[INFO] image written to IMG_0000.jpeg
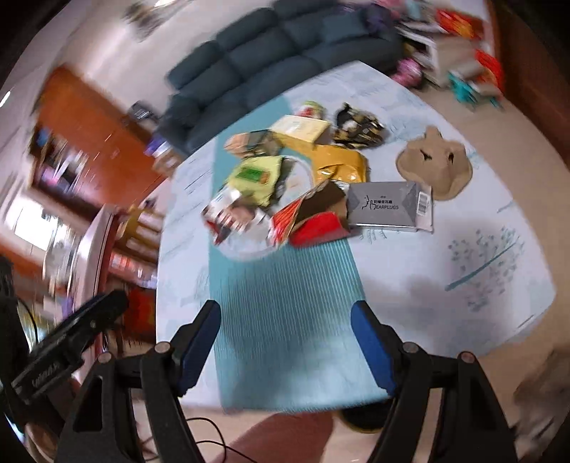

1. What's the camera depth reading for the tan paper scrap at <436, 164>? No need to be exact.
Roughly 192 mm
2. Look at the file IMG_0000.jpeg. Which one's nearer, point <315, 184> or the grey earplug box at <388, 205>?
The grey earplug box at <388, 205>
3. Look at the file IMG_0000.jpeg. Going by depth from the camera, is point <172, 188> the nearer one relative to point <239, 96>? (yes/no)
Yes
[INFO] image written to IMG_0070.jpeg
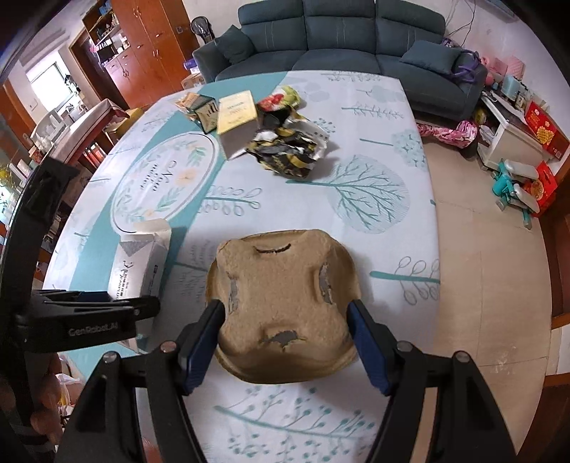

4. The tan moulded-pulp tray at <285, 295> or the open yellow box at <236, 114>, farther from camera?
The open yellow box
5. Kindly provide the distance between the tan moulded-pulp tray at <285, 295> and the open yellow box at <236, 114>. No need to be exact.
Roughly 234 mm
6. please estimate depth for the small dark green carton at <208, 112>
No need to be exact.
Roughly 264 mm
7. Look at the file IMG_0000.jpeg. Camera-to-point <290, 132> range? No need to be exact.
Roughly 325 mm
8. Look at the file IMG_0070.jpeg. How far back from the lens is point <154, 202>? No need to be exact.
Roughly 243 mm
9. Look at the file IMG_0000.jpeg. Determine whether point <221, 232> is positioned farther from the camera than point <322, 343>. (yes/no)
Yes
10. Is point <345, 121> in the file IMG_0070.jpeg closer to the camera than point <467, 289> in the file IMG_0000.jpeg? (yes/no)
No
